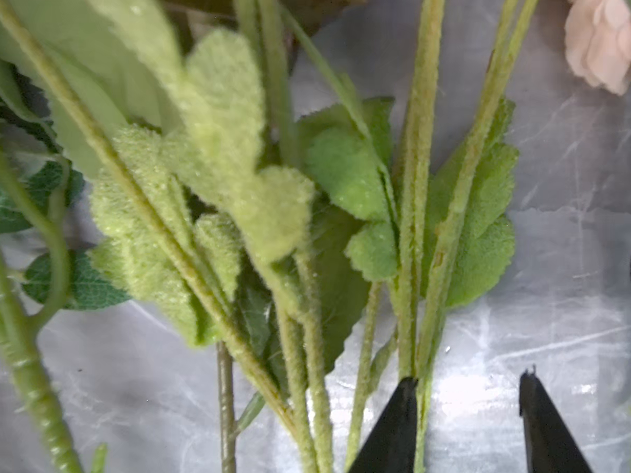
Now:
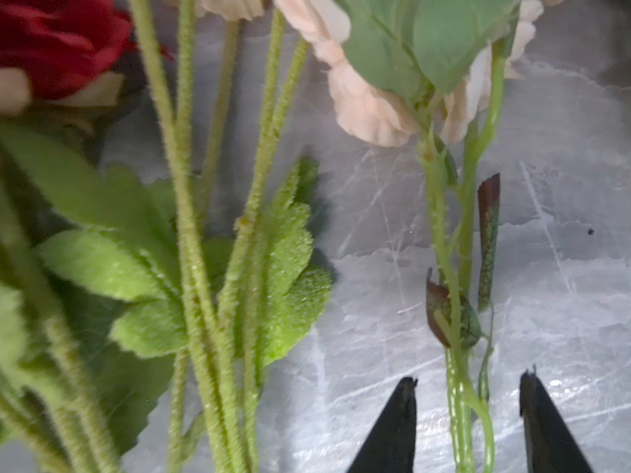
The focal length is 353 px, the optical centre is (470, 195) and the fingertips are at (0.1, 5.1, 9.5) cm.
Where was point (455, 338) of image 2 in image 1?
out of view
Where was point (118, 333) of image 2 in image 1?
[353, 250]
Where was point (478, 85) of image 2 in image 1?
out of view
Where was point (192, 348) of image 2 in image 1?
[401, 278]
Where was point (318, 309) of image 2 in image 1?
[505, 259]
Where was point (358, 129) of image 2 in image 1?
[598, 66]
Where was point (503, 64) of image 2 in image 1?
out of view
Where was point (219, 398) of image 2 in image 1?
[415, 335]
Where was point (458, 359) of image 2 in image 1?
out of view
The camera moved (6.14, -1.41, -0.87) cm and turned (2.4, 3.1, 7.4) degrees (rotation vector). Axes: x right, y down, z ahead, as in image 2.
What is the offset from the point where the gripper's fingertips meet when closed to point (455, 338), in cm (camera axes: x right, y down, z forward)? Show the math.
In image 1: out of view, so can't triangulate
Depth: about 10.7 cm
Right of the camera: about -0.4 cm
Down from the camera: about 4.1 cm
From the fingertips = (right, down, depth) - fingertips = (-0.4, 4.1, 10.7) - (0.1, 5.1, 9.5) = (-0.5, -1.0, 1.2) cm
Between the fingers? no
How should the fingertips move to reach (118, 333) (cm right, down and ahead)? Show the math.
In image 1: (353, 250)
Lens distortion: small
Corrected for the turn = (353, 250) rotated by (-2.4, -3.1, -7.4) degrees = (340, 283)
Parallax in x = 340 - 118 = 222 px
Pixels from centre = 340 - 470 = -130 px
Depth = (focal length * move right - pixels from centre * move ahead) / parallax = (353 * 6.14 - (-130) * (-0.87)) / 222 = (2167.42 - 113.1) / 222 = 2054.32 / 222 = 9.3 cm
Right of the camera: about -9.3 cm
Down from the camera: about 3.4 cm
From the fingertips = (right, down, depth) - fingertips = (-9.3, 3.4, 9.3) - (0.1, 5.1, 9.5) = (-9.4, -1.7, -0.2) cm
Between the fingers? no
